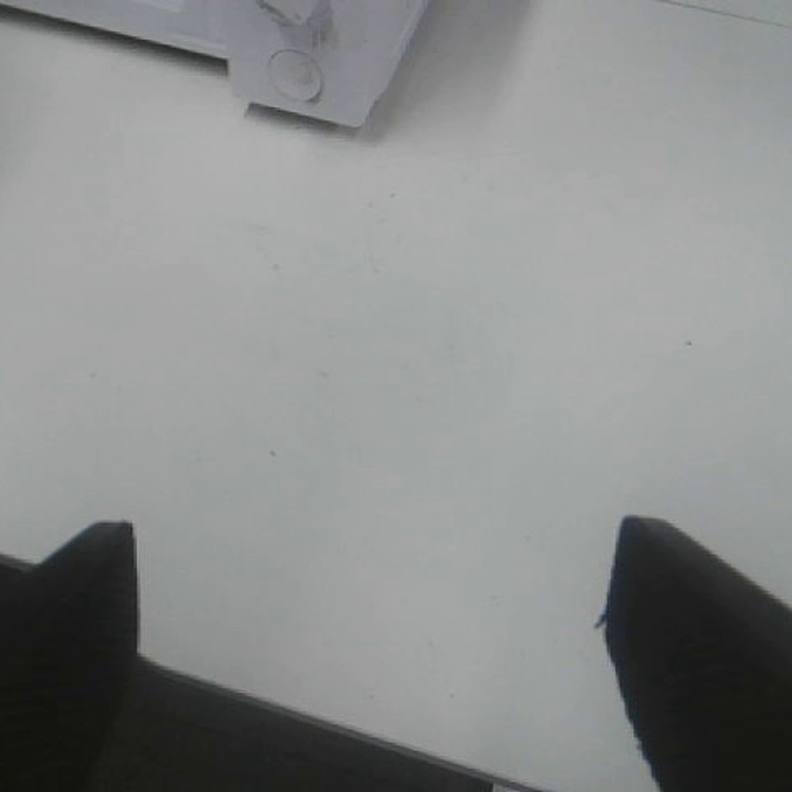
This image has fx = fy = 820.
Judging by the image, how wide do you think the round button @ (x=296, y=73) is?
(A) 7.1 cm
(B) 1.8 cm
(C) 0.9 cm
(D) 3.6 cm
(D) 3.6 cm
